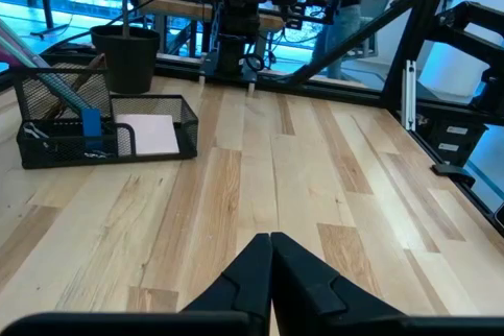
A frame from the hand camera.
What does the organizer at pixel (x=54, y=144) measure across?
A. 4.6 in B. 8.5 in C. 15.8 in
A
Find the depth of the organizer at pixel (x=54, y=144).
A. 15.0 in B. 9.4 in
A
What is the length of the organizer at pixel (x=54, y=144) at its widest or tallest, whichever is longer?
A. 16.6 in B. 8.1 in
B
